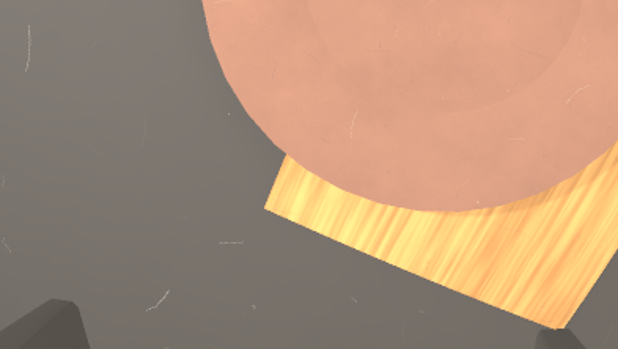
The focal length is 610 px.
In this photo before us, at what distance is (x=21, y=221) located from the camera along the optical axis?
423 mm

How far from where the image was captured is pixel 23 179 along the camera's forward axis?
0.409 m

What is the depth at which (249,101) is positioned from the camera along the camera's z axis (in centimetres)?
33.9

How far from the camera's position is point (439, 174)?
13.30 inches

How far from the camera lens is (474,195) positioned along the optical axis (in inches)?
13.24
